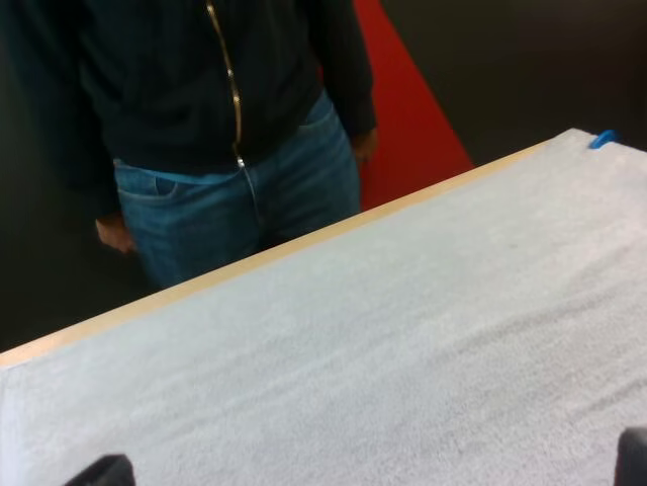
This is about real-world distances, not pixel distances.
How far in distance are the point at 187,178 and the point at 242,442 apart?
461mm

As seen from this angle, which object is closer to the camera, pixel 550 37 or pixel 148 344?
pixel 148 344

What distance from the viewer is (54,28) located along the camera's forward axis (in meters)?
0.756

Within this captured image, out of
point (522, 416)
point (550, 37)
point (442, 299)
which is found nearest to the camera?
point (522, 416)

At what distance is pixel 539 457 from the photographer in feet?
1.600

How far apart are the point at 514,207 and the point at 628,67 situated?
70.4cm

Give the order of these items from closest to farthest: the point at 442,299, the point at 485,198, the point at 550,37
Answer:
the point at 442,299, the point at 485,198, the point at 550,37

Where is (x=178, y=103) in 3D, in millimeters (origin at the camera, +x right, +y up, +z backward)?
(-207, 197, -813)

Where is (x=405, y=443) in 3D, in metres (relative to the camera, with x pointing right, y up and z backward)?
(0.059, -0.160, -0.521)

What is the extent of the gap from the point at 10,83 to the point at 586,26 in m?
1.080

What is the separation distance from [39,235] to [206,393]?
59.9 centimetres

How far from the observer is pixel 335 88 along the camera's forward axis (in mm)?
1008

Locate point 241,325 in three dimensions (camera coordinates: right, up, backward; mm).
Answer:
(-100, -75, -643)

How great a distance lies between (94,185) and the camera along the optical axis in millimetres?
914

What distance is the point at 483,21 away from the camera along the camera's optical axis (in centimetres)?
117.5

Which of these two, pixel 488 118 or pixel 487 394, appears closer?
pixel 487 394

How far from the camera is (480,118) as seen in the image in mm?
1248

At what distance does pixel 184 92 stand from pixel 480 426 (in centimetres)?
55.7

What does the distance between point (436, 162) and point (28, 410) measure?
878mm

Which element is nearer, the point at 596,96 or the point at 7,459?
the point at 7,459

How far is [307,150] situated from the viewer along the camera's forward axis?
0.957 meters

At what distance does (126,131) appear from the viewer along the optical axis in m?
0.839

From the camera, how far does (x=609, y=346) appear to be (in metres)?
0.577
